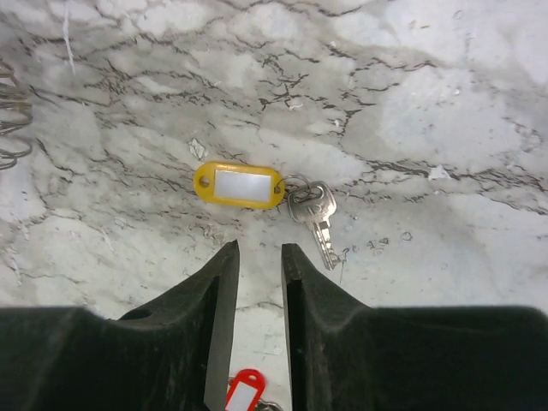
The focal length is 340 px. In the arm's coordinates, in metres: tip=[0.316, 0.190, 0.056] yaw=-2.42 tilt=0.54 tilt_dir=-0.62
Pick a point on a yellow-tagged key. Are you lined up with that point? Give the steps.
Yellow-tagged key: at (238, 186)
Going straight down, the gripper lands at: (271, 215)
Error right in the picture ≈ -0.017 m
Error up in the picture ≈ 0.017 m
Picture right, in the arm's axes = (cos(yaw), sin(yaw)) = (cos(-2.42), sin(-2.42)) = (-0.751, -0.661)
Picture up, in the arm's axes = (-sin(yaw), cos(yaw)) = (0.661, -0.751)
Move = error right × picture right + error up × picture up = -0.017 × (-0.751, -0.661) + 0.017 × (0.661, -0.751) = (0.024, -0.002) m
New position = tip + move = (0.316, 0.190) + (0.024, -0.002) = (0.340, 0.188) m
Distance to move = √(0.024² + (-0.002)²) = 0.024 m
Lined up (within 0.02 m)? 0.024 ≥ 0.02, so no
